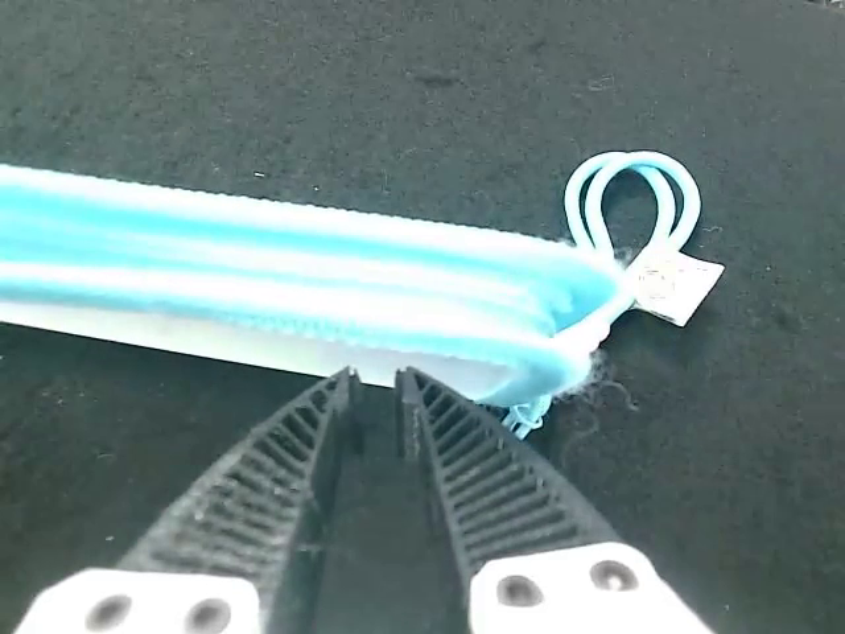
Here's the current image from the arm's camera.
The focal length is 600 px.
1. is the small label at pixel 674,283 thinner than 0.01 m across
nope
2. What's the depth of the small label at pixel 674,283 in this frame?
The depth is 22.1 cm.
